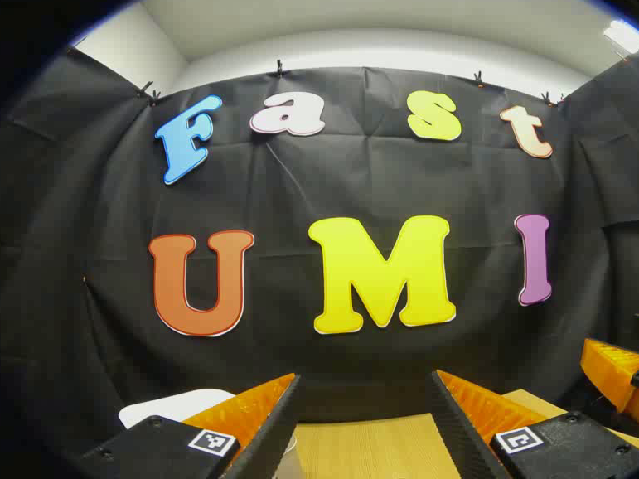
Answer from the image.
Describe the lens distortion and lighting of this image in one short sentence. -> The view is brightly lit from above, with wide-angle fisheye distortion and dark, blurred corners.
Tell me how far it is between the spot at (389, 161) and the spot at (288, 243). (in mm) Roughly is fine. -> About 347 millimetres.
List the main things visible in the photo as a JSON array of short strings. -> ["black cloth backdrop", "colorful cutout letters", "orange and black gripper fingers", "square black-and-white markers", "light wooden surface", "white object", "white wall", "ceiling light"]
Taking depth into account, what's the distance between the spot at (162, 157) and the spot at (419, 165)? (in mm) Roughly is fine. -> About 781 millimetres.
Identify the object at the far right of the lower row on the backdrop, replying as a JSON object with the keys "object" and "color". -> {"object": "cutout letter I", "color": "purple"}
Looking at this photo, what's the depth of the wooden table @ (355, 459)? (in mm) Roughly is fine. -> About 402 millimetres.
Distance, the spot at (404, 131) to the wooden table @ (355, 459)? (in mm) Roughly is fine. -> About 962 millimetres.
